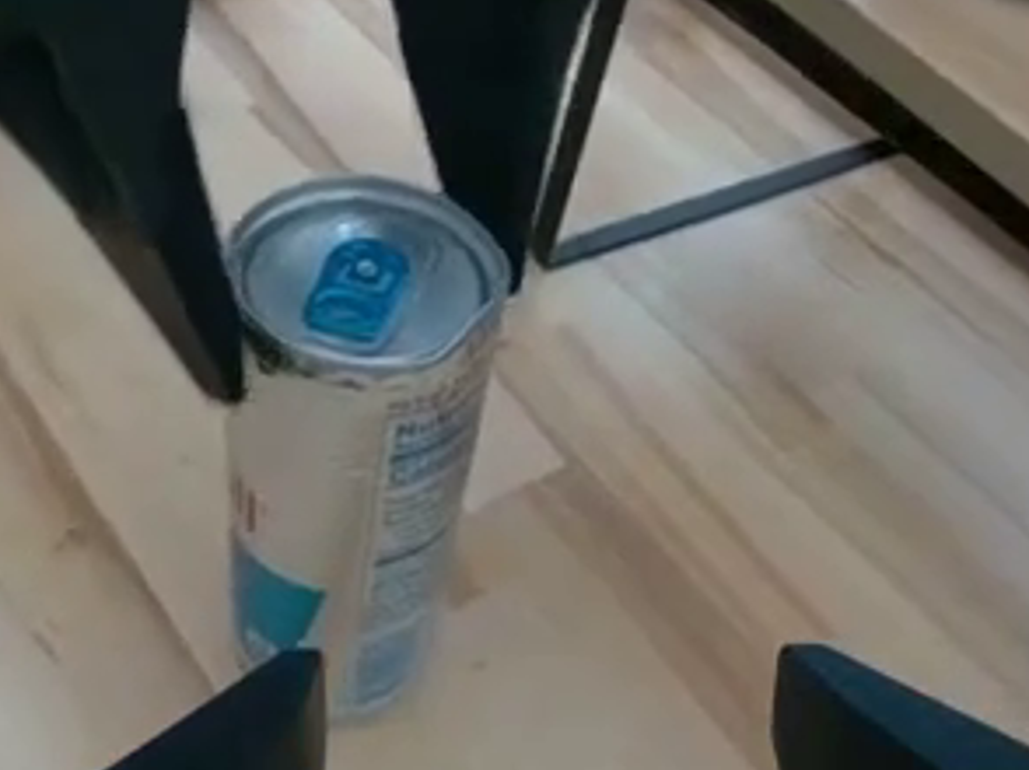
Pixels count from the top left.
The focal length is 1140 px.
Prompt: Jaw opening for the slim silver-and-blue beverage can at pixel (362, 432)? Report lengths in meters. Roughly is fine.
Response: Something like 0.05 m.

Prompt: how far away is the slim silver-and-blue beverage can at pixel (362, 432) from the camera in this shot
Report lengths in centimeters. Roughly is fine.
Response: The slim silver-and-blue beverage can at pixel (362, 432) sits about 20 cm away.

